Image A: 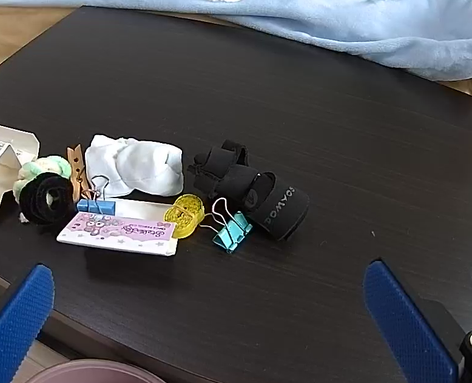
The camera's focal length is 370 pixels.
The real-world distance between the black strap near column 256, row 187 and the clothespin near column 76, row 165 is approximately 13 centimeters.
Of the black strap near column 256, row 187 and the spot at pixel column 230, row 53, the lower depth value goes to the black strap near column 256, row 187.
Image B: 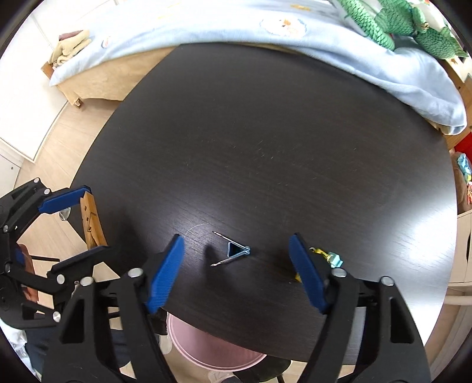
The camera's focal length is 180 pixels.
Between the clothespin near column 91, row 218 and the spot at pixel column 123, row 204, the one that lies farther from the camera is the spot at pixel column 123, row 204.
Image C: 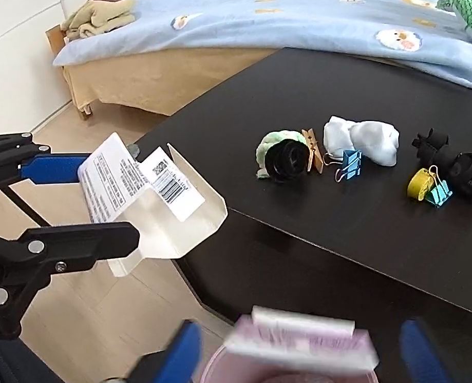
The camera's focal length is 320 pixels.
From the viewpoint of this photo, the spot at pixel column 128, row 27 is 94 centimeters away.
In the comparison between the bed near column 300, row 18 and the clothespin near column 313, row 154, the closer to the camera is the clothespin.
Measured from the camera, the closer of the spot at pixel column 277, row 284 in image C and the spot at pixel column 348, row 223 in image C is the spot at pixel column 348, row 223 in image C.
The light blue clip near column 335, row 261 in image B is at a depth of 12 centimeters.
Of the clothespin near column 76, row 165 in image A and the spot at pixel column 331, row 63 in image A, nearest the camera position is the clothespin near column 76, row 165 in image A.
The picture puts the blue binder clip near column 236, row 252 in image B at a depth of 14 centimeters.
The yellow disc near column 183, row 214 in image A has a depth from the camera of 24 centimeters.
